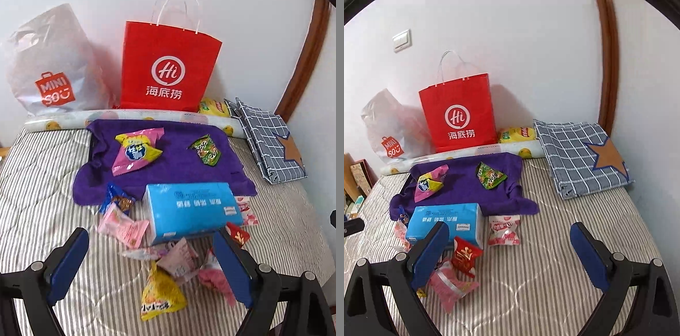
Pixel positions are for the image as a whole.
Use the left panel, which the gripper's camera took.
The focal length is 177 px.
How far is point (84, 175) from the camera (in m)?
0.290
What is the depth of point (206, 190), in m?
0.288
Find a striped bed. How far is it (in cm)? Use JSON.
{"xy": [32, 189], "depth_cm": 30.0}
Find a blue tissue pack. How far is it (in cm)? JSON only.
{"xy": [193, 208], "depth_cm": 26.0}
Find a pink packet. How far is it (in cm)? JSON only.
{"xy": [123, 227], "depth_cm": 26.1}
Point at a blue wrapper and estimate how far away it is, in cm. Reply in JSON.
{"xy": [117, 198], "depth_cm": 27.6}
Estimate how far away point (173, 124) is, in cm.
44.3
